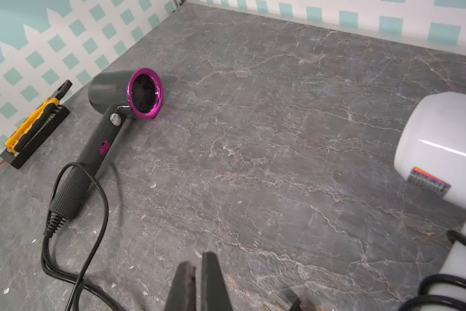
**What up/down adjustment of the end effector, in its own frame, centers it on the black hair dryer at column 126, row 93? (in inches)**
down by 2.3

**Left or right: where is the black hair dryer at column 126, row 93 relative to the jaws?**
left

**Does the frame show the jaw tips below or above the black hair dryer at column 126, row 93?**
below

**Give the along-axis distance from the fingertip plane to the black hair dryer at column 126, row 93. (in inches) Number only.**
12.8

